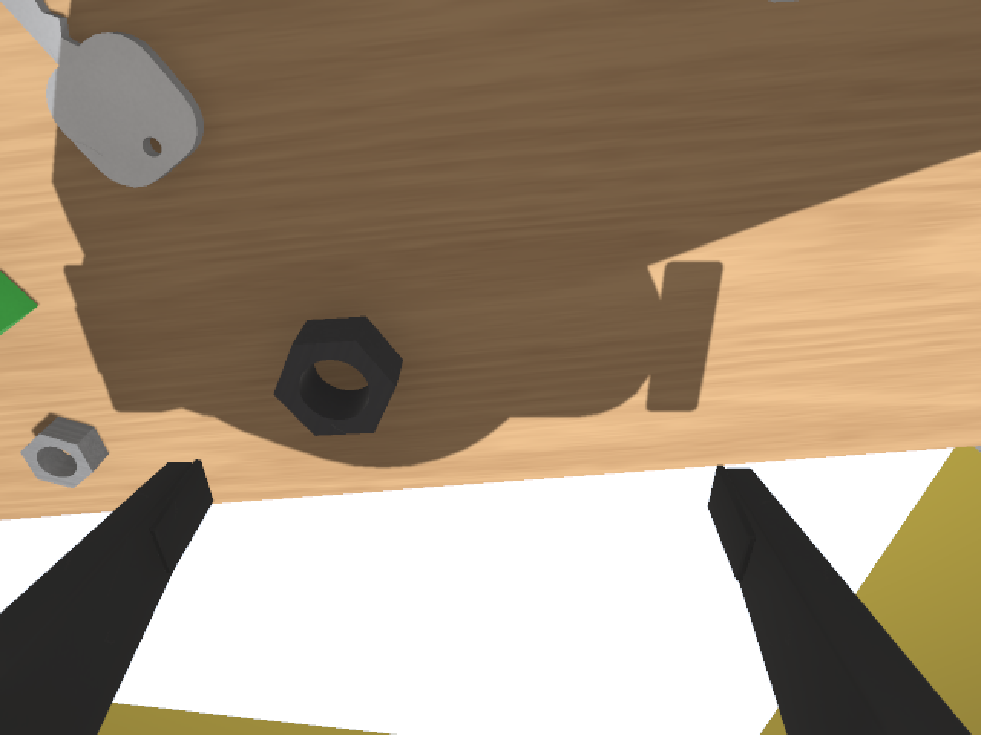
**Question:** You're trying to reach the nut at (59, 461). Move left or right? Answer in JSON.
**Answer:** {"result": "left"}

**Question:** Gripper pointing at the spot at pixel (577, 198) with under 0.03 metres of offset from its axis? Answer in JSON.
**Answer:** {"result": false}

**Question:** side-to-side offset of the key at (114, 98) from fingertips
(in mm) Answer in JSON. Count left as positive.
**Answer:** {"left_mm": 70}

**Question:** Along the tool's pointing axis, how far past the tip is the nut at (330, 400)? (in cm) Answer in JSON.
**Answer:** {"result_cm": 2.9}

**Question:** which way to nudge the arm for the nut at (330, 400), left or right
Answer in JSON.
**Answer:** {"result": "left"}

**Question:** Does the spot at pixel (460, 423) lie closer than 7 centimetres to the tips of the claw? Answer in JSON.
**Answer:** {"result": true}

